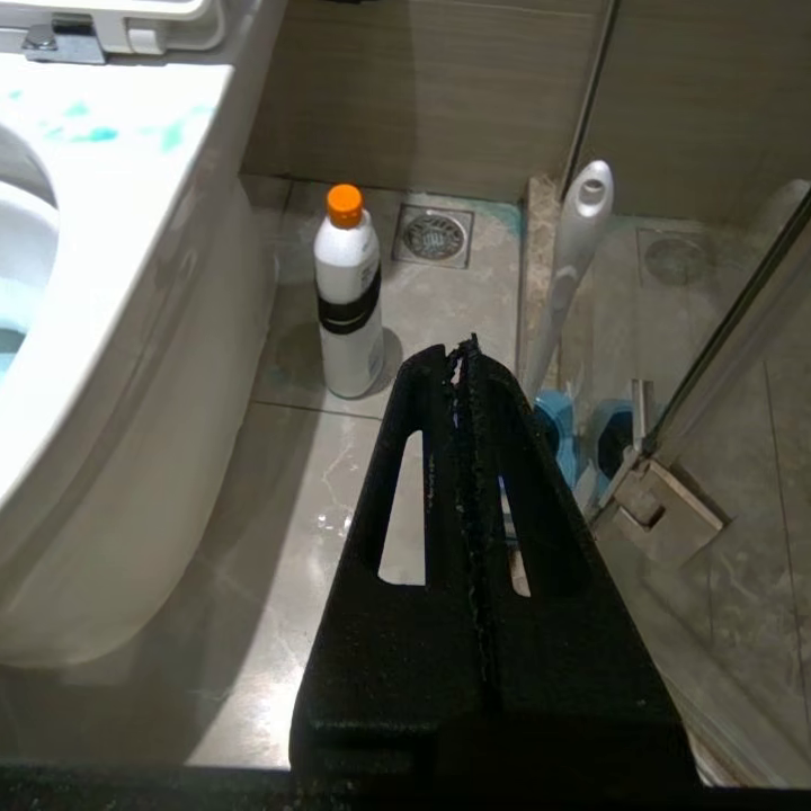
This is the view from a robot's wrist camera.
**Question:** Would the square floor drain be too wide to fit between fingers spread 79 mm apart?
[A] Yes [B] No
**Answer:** A

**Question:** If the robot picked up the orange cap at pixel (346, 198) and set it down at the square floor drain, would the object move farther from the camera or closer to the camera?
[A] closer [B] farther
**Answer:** B

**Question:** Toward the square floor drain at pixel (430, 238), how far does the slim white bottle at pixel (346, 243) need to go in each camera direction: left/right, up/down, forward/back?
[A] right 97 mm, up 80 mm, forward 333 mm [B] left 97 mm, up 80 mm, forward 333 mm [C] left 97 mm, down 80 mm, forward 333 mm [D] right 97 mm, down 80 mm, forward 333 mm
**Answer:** A

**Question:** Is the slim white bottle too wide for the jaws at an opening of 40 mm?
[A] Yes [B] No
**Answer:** A

